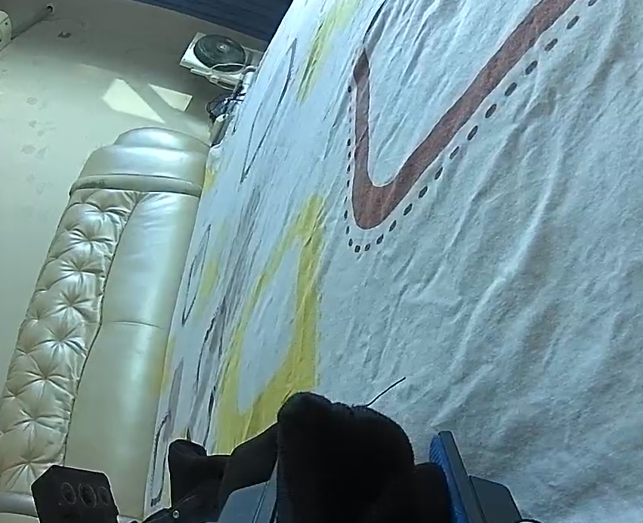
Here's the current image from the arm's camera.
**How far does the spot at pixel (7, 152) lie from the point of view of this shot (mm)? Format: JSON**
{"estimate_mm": 1900}

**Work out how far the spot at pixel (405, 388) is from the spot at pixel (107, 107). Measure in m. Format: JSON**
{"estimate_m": 2.577}

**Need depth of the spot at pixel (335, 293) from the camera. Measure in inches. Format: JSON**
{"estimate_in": 9.1}

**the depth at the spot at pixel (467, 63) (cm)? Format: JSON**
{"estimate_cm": 17.7}

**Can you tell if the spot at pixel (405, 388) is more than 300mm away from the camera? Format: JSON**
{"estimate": false}

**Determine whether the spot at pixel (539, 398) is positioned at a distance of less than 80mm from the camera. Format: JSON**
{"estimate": false}

